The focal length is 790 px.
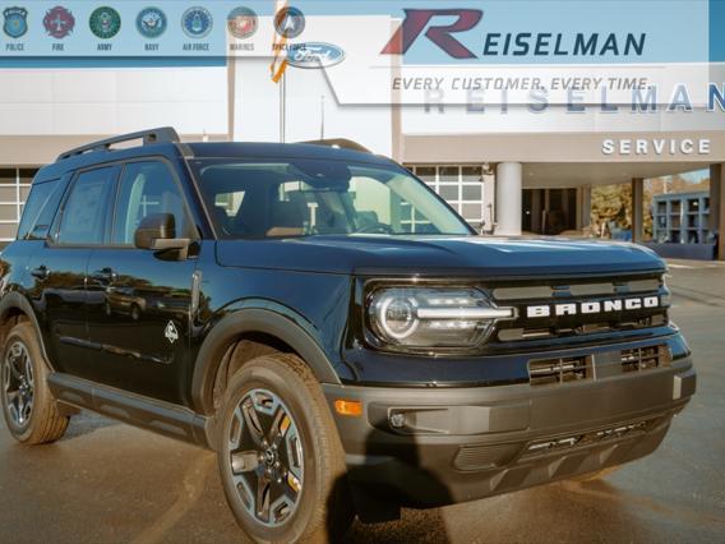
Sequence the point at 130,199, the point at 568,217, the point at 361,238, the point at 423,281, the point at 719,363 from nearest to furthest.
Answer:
1. the point at 423,281
2. the point at 361,238
3. the point at 130,199
4. the point at 719,363
5. the point at 568,217

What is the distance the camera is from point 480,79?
3077 cm

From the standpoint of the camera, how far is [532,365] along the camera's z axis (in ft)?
10.5

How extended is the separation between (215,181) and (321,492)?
6.24ft

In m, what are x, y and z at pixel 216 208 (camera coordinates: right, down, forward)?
(-0.78, -0.34, 4.21)

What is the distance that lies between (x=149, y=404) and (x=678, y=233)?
5205 cm

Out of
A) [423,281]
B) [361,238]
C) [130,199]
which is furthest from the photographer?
[130,199]

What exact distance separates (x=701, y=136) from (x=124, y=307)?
3161cm

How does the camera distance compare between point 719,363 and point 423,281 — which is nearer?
point 423,281

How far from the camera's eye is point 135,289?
431cm

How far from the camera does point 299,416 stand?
10.9ft

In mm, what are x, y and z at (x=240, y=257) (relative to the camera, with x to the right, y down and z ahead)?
(-583, -70, 3772)

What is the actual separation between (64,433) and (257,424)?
273 centimetres

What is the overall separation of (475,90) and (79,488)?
92.4 ft

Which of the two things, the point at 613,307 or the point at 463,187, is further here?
the point at 463,187

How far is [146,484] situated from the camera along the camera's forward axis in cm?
463

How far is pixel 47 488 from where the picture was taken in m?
4.60

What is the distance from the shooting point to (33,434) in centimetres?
541

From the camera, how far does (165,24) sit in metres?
33.8

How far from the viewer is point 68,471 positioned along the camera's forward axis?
194 inches

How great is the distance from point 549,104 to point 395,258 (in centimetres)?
2953

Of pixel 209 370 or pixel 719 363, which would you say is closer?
pixel 209 370

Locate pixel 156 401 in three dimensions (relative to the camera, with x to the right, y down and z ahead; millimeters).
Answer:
(-1122, 705, 4282)
